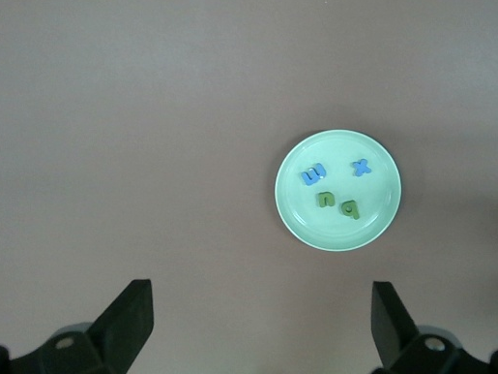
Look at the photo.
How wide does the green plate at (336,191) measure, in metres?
0.200
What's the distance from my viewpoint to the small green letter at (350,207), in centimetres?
61.8
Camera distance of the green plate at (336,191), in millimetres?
619
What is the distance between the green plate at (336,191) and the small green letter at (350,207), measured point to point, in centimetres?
3.5
